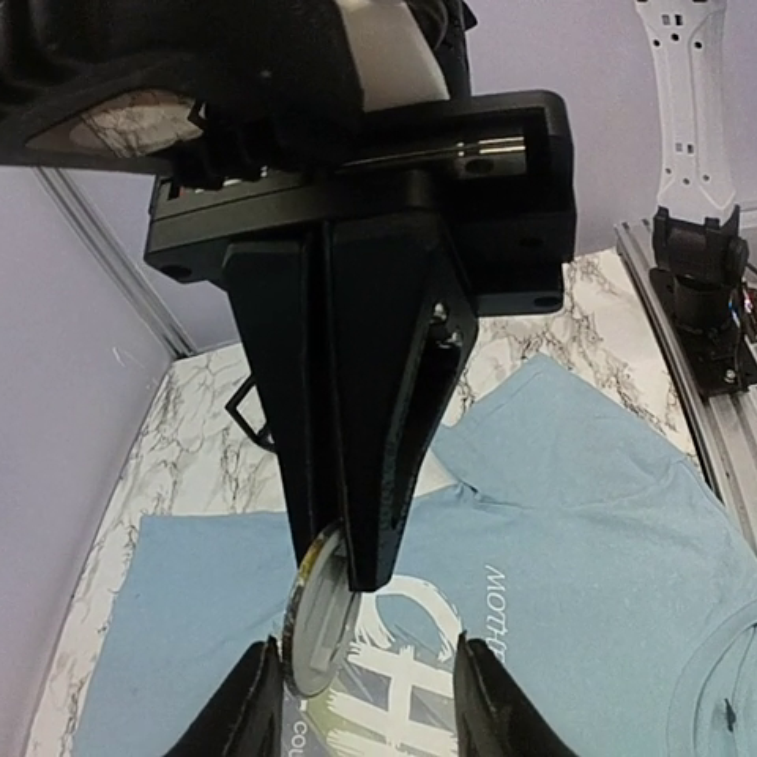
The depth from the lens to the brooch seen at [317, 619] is 103 millimetres.
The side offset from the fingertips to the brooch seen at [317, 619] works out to 10 millimetres left.
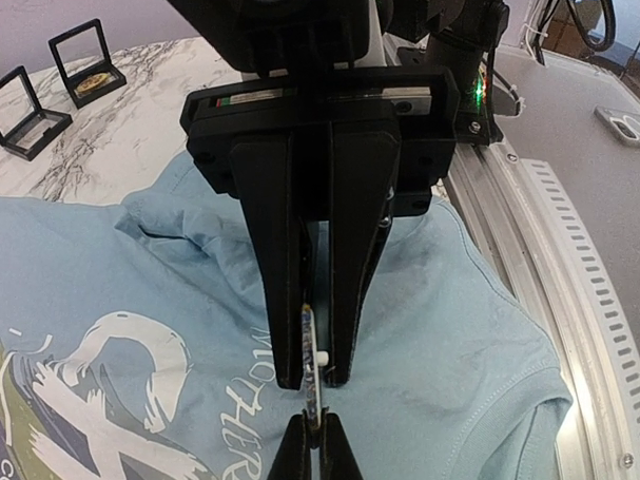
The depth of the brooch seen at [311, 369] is 94 millimetres.
